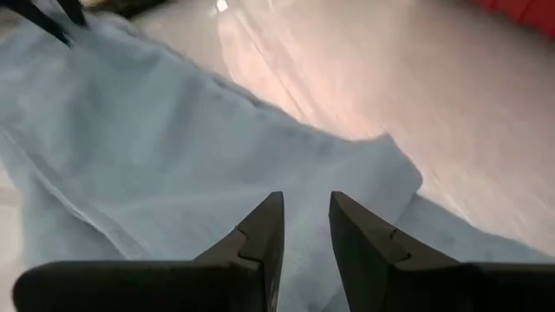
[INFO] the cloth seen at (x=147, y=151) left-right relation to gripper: Left
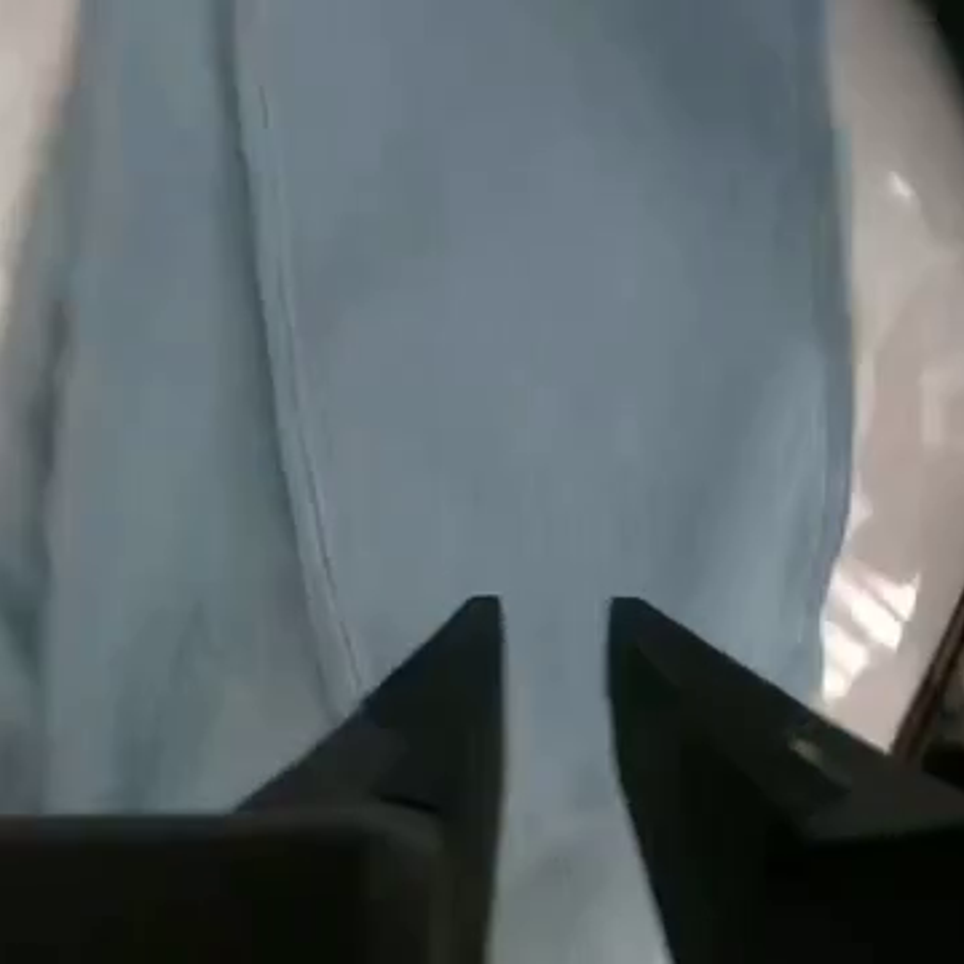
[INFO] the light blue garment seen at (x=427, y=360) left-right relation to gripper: Left
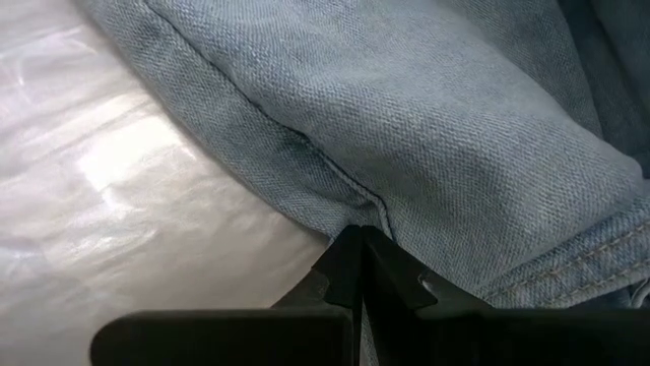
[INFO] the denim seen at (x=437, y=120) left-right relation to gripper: Right
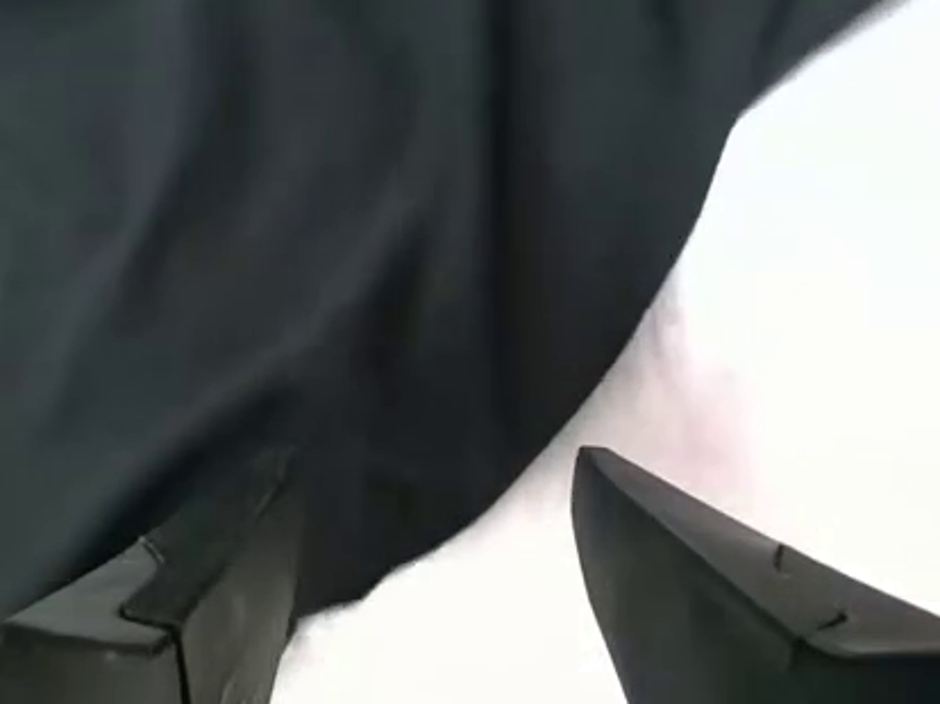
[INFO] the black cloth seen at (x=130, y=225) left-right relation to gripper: Left
